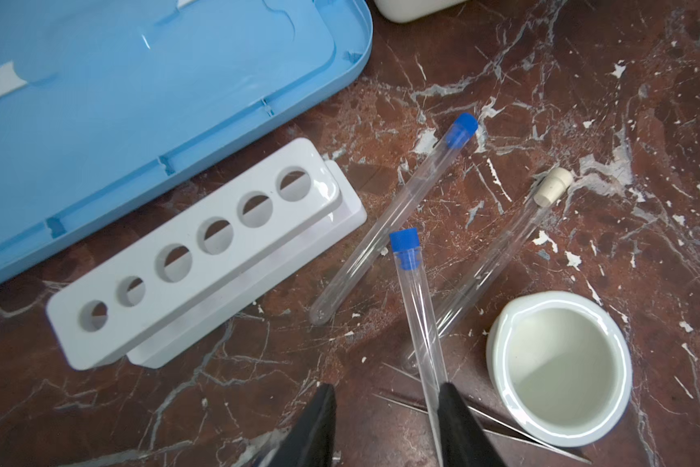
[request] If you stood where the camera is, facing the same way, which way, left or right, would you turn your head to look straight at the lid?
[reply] left
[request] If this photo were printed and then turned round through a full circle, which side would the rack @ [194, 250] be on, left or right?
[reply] left
